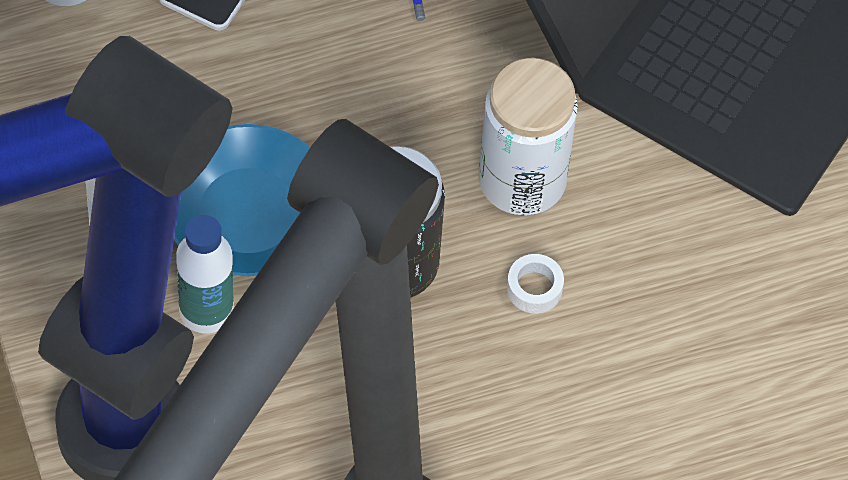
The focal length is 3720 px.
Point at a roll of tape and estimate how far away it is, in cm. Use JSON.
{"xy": [536, 266], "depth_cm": 322.4}
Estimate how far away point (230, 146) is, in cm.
326.6
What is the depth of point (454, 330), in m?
3.205
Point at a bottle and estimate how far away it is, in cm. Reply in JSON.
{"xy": [204, 275], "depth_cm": 310.4}
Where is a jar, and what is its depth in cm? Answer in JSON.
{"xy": [527, 136], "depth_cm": 313.8}
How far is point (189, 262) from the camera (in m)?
3.099
